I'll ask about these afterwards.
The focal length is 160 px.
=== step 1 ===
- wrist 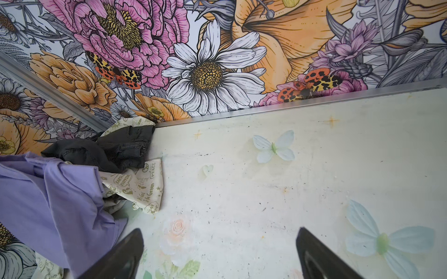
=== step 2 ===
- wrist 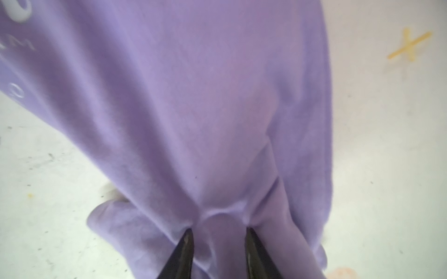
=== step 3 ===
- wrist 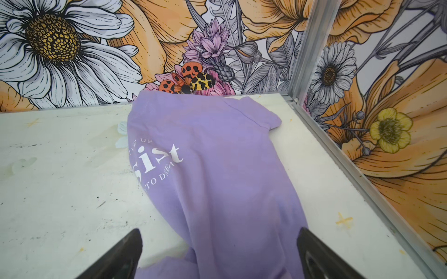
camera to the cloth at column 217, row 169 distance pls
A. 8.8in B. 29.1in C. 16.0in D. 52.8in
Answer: A
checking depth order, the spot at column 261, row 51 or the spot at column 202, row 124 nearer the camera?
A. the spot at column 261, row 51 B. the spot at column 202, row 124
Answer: B
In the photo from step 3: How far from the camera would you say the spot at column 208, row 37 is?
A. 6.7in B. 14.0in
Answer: B
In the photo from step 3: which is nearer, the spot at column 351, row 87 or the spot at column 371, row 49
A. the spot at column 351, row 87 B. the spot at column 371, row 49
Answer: B
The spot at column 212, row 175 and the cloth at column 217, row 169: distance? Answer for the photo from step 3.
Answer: 0.5in
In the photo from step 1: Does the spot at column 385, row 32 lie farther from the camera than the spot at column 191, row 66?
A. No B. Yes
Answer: A
